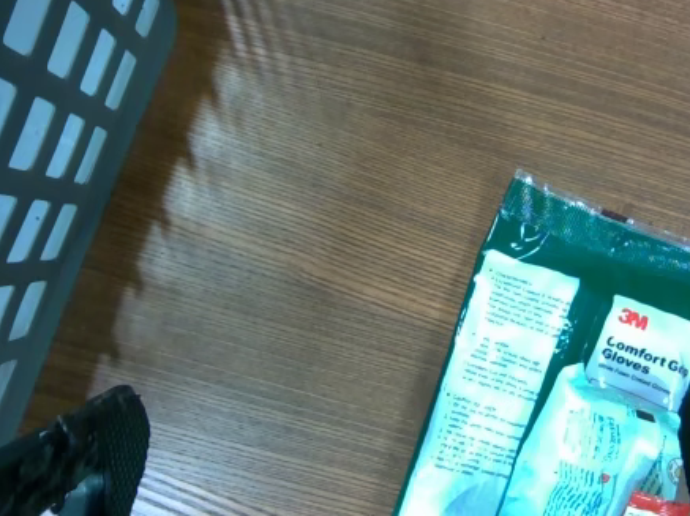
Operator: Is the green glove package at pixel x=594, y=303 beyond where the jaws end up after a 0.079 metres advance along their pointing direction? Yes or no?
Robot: yes
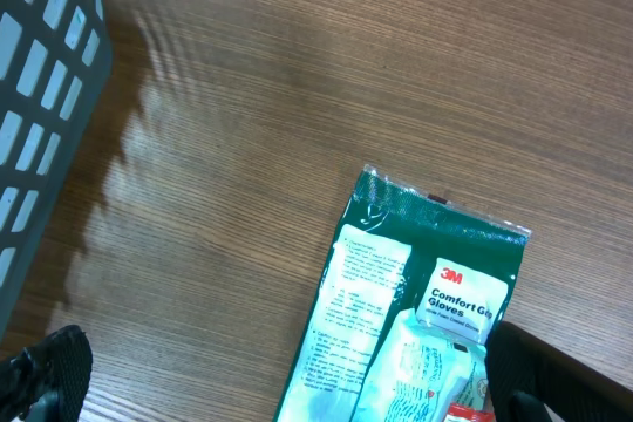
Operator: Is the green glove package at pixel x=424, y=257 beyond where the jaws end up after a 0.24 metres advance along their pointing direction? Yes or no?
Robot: no
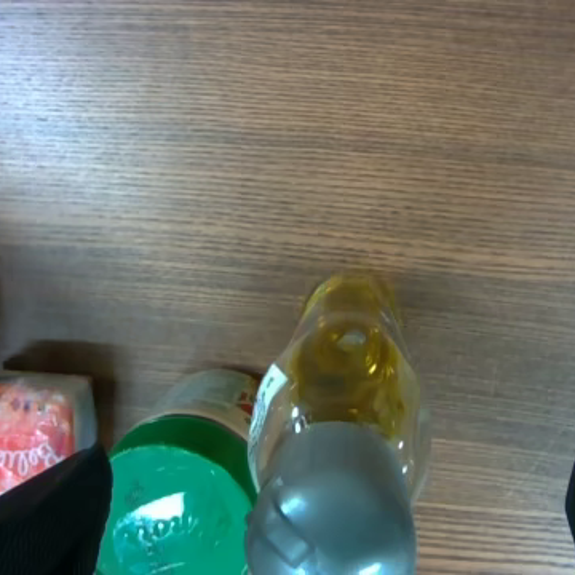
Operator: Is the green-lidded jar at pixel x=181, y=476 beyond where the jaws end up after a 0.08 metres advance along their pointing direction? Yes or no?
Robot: no
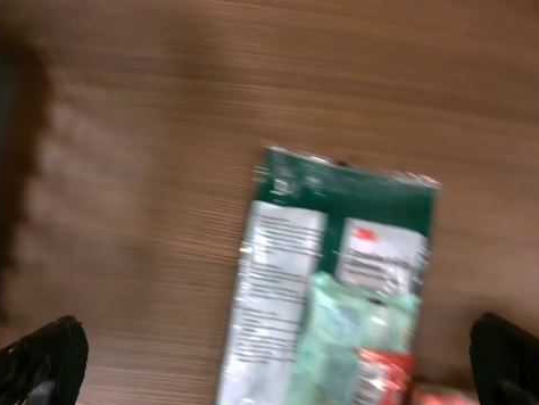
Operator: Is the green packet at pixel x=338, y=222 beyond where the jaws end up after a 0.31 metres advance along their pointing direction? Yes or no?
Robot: no
